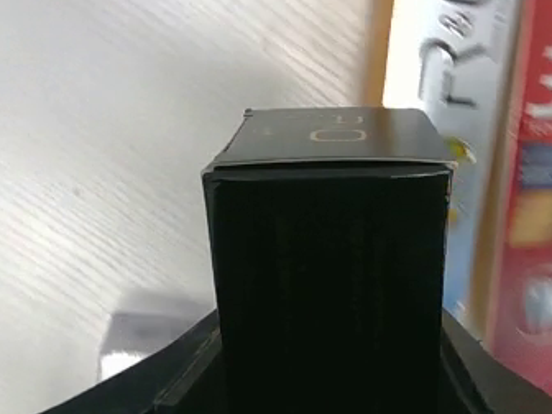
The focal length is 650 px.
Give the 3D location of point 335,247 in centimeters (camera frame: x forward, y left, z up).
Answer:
(10.5, -1.0, -0.7)

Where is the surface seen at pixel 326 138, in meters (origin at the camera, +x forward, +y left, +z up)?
(0.120, -0.010, 0.012)

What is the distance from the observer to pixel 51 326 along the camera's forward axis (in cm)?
29.7

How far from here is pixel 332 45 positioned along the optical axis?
0.911 feet

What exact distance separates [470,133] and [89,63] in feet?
0.510

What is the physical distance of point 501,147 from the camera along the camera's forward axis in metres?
0.259

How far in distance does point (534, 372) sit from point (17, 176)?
0.782 ft

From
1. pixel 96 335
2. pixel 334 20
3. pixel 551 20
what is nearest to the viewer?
pixel 551 20

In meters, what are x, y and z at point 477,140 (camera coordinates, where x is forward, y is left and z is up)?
(0.252, -0.080, 0.027)

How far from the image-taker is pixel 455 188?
25.5 cm

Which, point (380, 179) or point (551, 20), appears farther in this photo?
point (551, 20)

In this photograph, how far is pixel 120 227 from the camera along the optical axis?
28.9 centimetres

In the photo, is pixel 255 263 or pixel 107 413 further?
pixel 255 263

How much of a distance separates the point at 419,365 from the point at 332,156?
4.1 centimetres

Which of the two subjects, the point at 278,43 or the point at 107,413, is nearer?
the point at 107,413

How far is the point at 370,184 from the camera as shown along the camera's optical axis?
0.331 feet

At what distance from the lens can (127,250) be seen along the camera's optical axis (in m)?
0.292

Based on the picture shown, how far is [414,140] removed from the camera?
117mm

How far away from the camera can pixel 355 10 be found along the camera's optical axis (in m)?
0.275

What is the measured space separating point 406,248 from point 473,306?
19.9 cm

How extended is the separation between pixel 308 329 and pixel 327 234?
0.018 meters

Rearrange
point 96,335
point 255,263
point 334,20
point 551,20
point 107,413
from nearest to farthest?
point 107,413 < point 255,263 < point 551,20 < point 334,20 < point 96,335

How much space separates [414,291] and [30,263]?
0.223 metres
